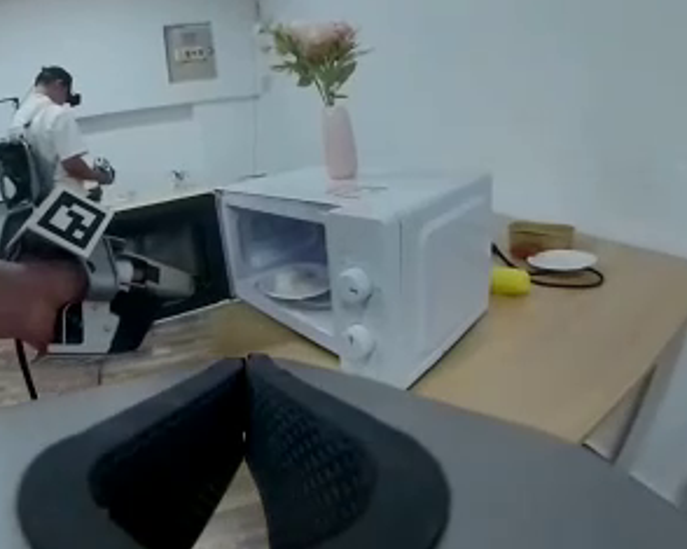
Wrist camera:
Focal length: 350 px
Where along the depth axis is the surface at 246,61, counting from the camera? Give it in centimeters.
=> I'd estimate 277.2 centimeters.
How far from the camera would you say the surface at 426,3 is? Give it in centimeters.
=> Around 114.5 centimeters.
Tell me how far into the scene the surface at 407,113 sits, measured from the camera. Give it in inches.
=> Somewhere near 58.2 inches.
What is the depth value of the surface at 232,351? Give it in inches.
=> 23.1 inches or so.
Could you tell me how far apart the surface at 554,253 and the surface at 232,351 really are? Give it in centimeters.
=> They're about 73.0 centimeters apart.
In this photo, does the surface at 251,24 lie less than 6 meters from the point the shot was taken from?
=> yep
